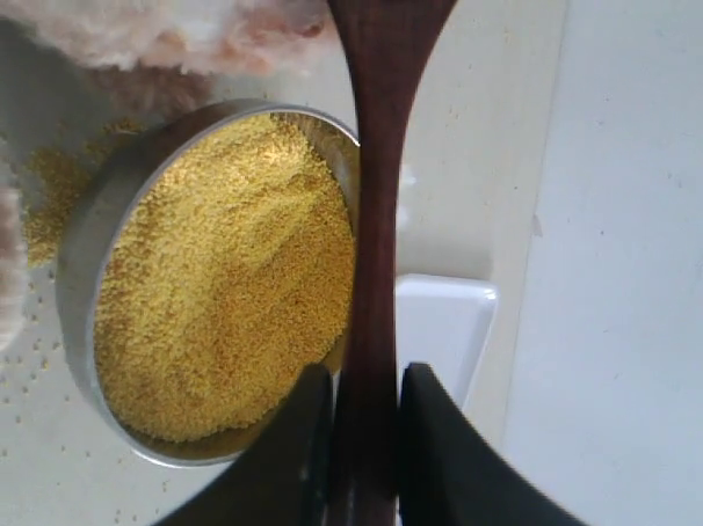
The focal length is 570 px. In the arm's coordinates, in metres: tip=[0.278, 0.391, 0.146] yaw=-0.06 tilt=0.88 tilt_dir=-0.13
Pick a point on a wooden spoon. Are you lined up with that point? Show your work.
Wooden spoon: at (388, 35)
Going straight down, the gripper lands at: (108, 265)
Gap right in the picture ≈ 0.013 m
Gap up in the picture ≈ 0.072 m
Picture right, in the arm's axes = (cos(yaw), sin(yaw)) = (cos(-0.06), sin(-0.06)) = (0.998, -0.060)
Picture up, in the arm's axes = (-sin(yaw), cos(yaw)) = (0.060, 0.998)
Move = gap right × picture right + gap up × picture up = 0.013 × (0.998, -0.060) + 0.072 × (0.060, 0.998) = (0.017, 0.071) m
Target = tip + move = (0.278, 0.391) + (0.017, 0.071) = (0.295, 0.462) m
Distance to move = √(0.017² + 0.071²) = 0.073 m
Lined up (within 0.02 m)? 0.073 ≥ 0.02, so no
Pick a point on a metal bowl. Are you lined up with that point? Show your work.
Metal bowl: at (135, 167)
Going straight down, the gripper lands at: (108, 265)
Gap right in the picture ≈ 0.010 m
Gap up in the picture ≈ 0.031 m
Picture right, in the arm's axes = (cos(yaw), sin(yaw)) = (cos(-0.06), sin(-0.06)) = (0.998, -0.060)
Picture up, in the arm's axes = (-sin(yaw), cos(yaw)) = (0.060, 0.998)
Move = gap right × picture right + gap up × picture up = 0.010 × (0.998, -0.060) + 0.031 × (0.060, 0.998) = (0.012, 0.030) m
Target = tip + move = (0.278, 0.391) + (0.012, 0.030) = (0.290, 0.421) m
Distance to move = √(0.012² + 0.030²) = 0.032 m
Lined up (within 0.02 m)? 0.032 ≥ 0.02, so no
